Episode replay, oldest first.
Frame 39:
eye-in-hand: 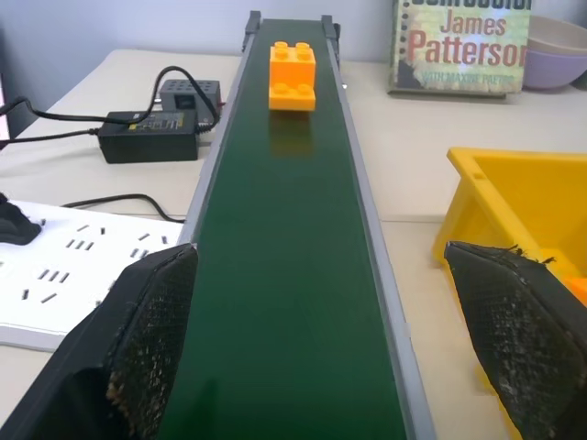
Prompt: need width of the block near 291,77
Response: I'd put it at 1.3 inches.

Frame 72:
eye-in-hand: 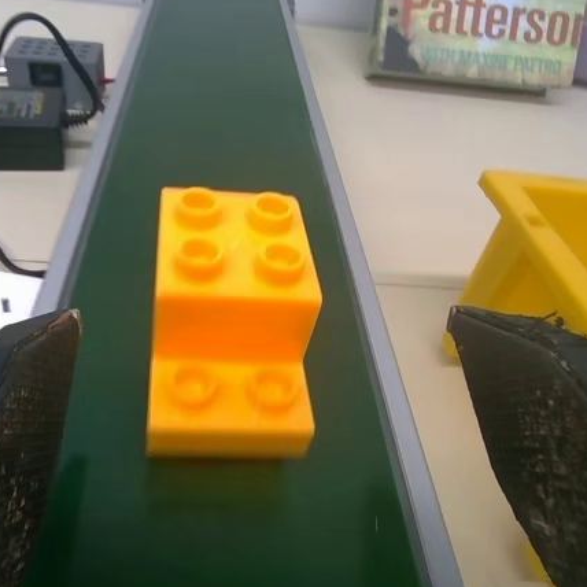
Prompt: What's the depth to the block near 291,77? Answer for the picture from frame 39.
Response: Close to 10.8 inches.

